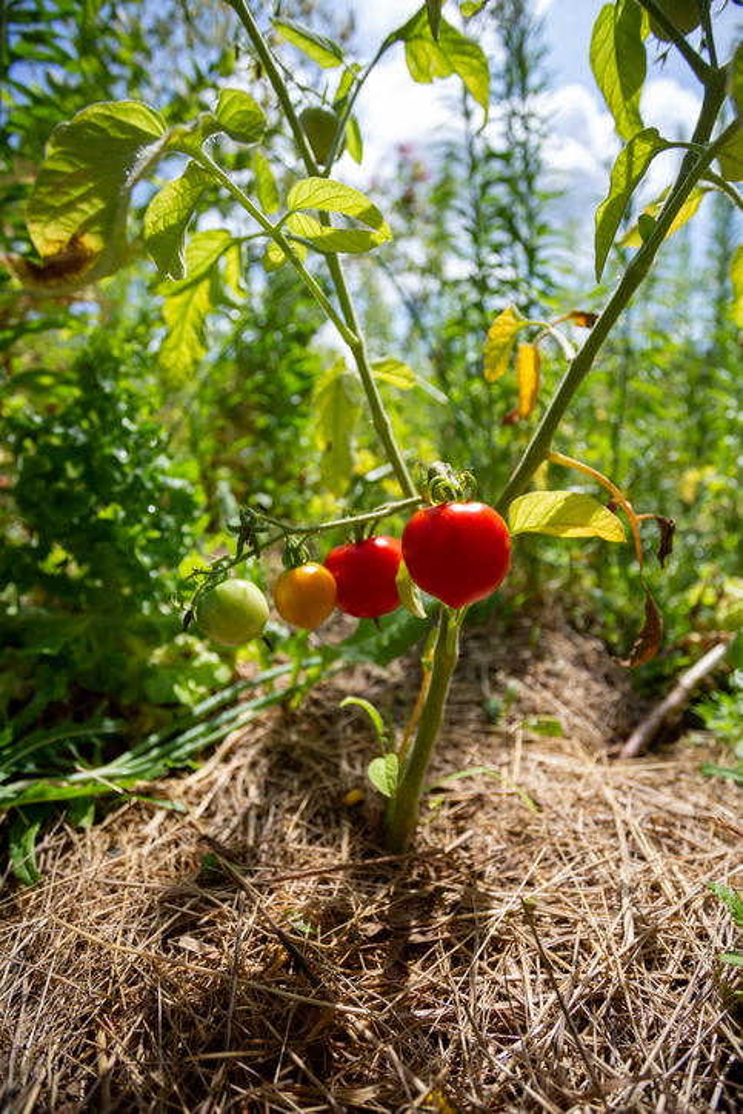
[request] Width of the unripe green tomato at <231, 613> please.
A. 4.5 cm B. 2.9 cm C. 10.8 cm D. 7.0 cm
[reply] B.
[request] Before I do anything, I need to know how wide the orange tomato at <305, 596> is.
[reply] 2.7 cm.
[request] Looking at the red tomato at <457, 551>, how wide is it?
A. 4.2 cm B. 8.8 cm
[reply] A.
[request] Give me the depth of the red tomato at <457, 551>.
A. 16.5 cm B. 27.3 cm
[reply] B.
